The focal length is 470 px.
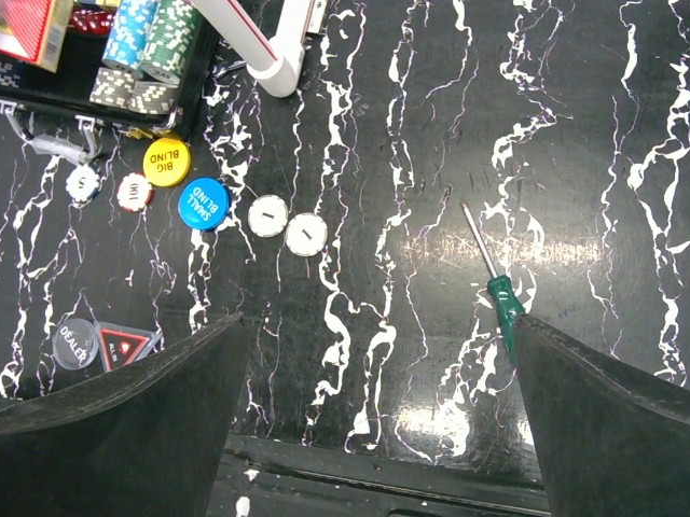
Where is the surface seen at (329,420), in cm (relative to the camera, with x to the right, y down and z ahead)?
(-1.3, 13.8, 39.9)

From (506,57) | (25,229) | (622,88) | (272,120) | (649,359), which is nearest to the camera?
(649,359)

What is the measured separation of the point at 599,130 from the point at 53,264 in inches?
21.25

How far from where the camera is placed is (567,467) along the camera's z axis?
10.0cm

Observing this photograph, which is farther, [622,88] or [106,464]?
[622,88]

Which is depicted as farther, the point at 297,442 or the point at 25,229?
the point at 25,229

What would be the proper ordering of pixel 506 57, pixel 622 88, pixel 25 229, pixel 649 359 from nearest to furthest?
pixel 649 359
pixel 622 88
pixel 506 57
pixel 25 229

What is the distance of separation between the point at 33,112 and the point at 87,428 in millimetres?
586

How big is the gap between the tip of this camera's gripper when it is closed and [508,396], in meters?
0.256

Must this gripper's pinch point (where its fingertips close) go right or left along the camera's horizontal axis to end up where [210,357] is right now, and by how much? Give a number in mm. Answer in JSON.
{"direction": "left", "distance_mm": 44}

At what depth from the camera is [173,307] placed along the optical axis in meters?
0.459

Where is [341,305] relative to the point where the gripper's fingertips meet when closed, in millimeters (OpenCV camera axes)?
(-13, 20, 260)

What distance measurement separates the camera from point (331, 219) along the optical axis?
42.2 centimetres

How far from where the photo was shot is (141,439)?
0.087 meters

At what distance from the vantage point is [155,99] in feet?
1.467

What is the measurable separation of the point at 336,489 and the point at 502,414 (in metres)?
0.153

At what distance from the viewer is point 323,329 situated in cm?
41.1

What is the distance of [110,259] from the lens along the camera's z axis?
488 millimetres

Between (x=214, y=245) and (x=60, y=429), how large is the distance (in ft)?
1.307

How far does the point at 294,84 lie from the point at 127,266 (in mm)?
242

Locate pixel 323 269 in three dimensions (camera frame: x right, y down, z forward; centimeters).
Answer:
(-1.8, 1.0, 41.8)

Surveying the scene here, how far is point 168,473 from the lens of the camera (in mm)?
98

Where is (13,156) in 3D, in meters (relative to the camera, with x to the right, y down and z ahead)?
(-0.364, -0.112, 0.544)

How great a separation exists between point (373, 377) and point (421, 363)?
4.2 cm

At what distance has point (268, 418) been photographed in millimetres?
415

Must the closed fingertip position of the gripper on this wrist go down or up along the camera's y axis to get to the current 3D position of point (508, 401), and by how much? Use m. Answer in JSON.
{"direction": "down", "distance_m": 0.092}
